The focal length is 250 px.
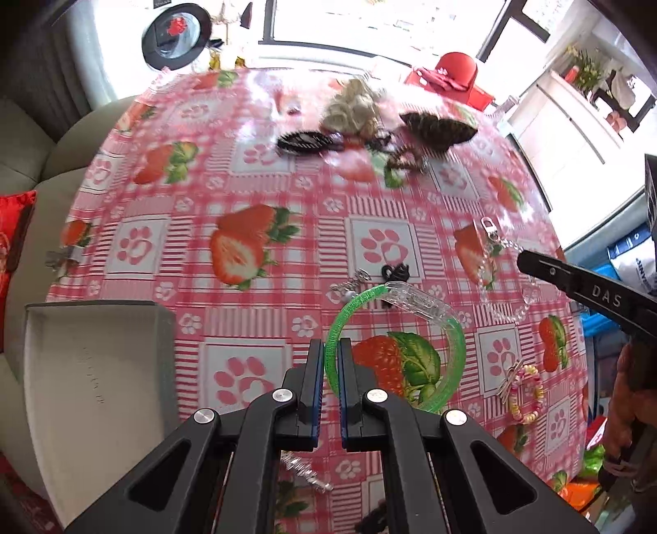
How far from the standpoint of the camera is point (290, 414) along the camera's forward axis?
0.073 metres

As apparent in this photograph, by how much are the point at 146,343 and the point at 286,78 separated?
471 millimetres

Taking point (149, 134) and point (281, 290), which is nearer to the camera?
point (281, 290)

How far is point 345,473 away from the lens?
0.162 m

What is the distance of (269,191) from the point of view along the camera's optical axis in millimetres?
247

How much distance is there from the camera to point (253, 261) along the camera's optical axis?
0.216 metres

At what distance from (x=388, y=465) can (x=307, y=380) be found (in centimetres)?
4.4

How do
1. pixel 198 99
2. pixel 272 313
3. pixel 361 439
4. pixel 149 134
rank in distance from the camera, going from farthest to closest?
1. pixel 198 99
2. pixel 149 134
3. pixel 272 313
4. pixel 361 439

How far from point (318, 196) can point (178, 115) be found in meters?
0.290

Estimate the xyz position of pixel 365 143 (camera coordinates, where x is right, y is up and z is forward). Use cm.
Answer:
(4.7, 18.4, 30.2)

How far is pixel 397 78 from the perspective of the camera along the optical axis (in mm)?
1390

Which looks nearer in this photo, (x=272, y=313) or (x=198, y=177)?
(x=272, y=313)

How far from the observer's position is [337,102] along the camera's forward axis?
0.287m

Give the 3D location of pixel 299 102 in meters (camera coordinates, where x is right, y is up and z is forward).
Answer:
(-0.049, 0.276, 0.323)

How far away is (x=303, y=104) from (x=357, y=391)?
0.397 meters

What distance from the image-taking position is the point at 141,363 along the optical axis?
160 mm

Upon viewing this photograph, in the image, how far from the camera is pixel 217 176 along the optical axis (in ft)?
0.806
